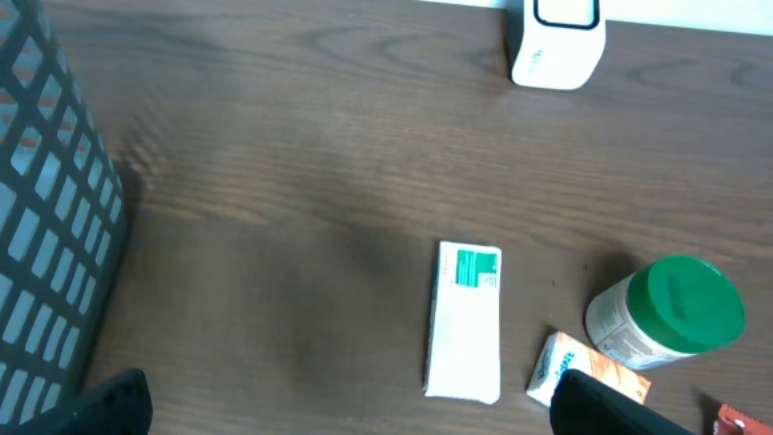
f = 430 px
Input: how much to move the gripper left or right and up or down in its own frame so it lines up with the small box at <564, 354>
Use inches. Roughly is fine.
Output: Right: 6 inches / down: 6 inches
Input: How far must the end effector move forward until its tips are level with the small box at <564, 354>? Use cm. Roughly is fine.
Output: 18 centimeters
